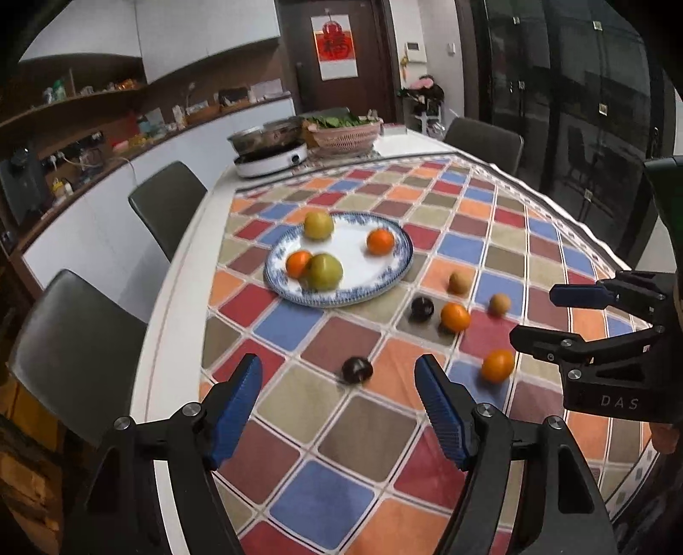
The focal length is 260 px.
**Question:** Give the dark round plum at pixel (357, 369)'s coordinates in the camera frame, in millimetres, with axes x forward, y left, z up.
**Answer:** (229, -16, -71)

